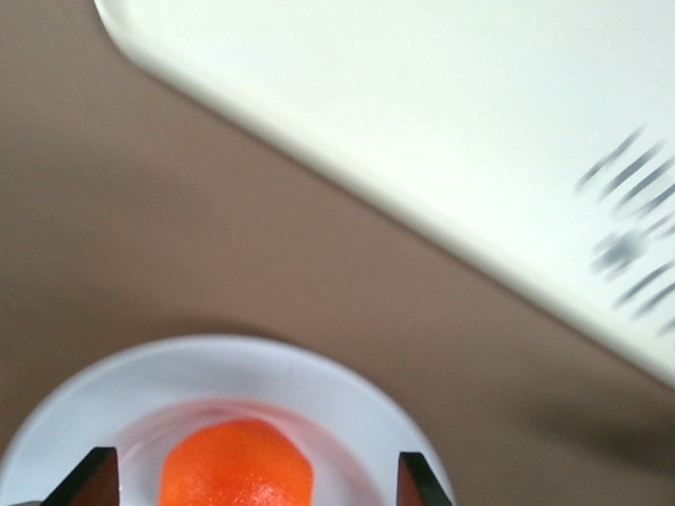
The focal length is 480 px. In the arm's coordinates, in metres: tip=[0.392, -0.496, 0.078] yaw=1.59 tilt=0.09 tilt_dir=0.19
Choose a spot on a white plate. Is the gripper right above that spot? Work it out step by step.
White plate: at (297, 378)
Spot straight below the gripper: (264, 407)
Error right in the picture ≈ 0.016 m
Error up in the picture ≈ 0.016 m
Picture right, in the arm's axes = (cos(yaw), sin(yaw)) = (cos(1.59), sin(1.59)) = (-0.019, 1.000)
Picture up, in the arm's axes = (-sin(yaw), cos(yaw)) = (-1.000, -0.019)
Move = error right × picture right + error up × picture up = 0.016 × (-0.019, 1.000) + 0.016 × (-1.000, -0.019) = (-0.016, 0.016) m
Goal = tip + move = (0.392, -0.496) + (-0.016, 0.016) = (0.376, -0.480) m
Length of the move = √((-0.016)² + 0.016²) = 0.023 m
Lined up (within 0.02 m)? 0.023 ≥ 0.02, so no
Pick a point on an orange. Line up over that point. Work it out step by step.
Orange: at (235, 501)
Spot straight below the gripper: (264, 407)
Error right in the picture ≈ -0.011 m
Error up in the picture ≈ -0.026 m
Picture right, in the arm's axes = (cos(yaw), sin(yaw)) = (cos(1.59), sin(1.59)) = (-0.019, 1.000)
Picture up, in the arm's axes = (-sin(yaw), cos(yaw)) = (-1.000, -0.019)
Move = error right × picture right + error up × picture up = -0.011 × (-0.019, 1.000) + (-0.026) × (-1.000, -0.019) = (0.026, -0.011) m
Goal = tip + move = (0.392, -0.496) + (0.026, -0.011) = (0.418, -0.507) m
Length of the move = √(0.026² + (-0.011)²) = 0.028 m
Lined up before moving (within 0.02 m)? 0.028 ≥ 0.02, so no
